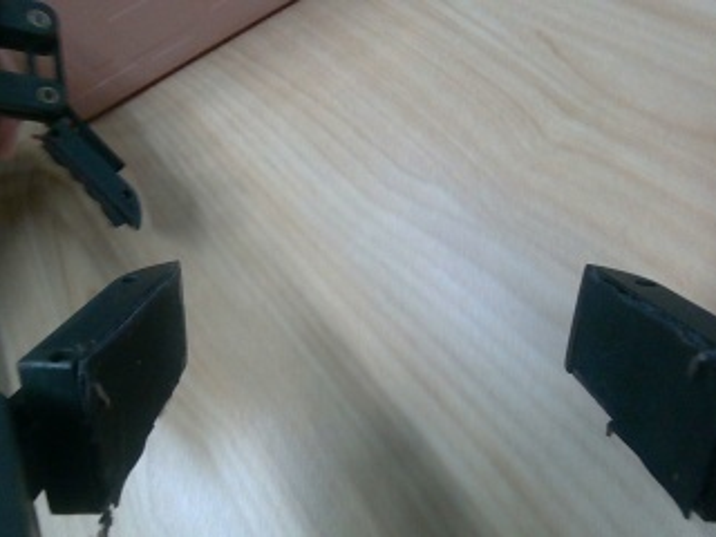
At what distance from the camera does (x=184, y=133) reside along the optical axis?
8.89 inches

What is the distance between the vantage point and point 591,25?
225 mm

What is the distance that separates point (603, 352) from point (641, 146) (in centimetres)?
13.0

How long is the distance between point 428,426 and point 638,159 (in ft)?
0.409

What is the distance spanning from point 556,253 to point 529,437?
2.45 inches

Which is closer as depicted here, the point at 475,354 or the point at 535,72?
the point at 475,354

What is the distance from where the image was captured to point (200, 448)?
14.9 cm

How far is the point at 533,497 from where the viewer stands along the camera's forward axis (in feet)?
0.430

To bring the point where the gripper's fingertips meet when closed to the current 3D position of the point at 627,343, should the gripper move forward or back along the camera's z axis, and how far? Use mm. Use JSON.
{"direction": "back", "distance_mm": 31}

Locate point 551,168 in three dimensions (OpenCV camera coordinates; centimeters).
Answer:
(7.2, -3.7, 18.6)

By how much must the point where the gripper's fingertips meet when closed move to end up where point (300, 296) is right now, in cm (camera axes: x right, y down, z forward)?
(-2.2, 0.4, 6.0)

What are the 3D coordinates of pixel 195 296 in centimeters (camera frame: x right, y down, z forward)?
(-6.1, 1.0, 17.8)

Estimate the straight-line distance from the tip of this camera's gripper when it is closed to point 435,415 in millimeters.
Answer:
54

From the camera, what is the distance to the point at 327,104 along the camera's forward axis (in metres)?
0.222

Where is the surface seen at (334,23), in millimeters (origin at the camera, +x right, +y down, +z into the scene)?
(-13, -129, 254)

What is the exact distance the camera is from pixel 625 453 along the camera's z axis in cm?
13.4

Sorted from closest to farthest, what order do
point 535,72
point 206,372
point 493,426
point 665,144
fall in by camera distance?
point 493,426, point 206,372, point 665,144, point 535,72

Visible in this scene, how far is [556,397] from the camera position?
14.4 cm

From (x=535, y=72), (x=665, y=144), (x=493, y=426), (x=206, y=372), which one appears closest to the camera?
(x=493, y=426)

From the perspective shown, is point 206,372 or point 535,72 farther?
point 535,72

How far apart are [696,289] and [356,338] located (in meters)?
0.106

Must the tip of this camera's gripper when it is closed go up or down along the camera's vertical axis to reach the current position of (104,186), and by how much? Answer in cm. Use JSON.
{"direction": "up", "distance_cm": 3.3}

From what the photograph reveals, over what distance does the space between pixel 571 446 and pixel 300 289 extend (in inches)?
3.80

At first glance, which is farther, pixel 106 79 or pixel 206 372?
pixel 106 79

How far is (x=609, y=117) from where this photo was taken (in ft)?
0.642

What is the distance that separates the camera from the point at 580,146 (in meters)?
0.190

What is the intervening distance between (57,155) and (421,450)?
0.473ft
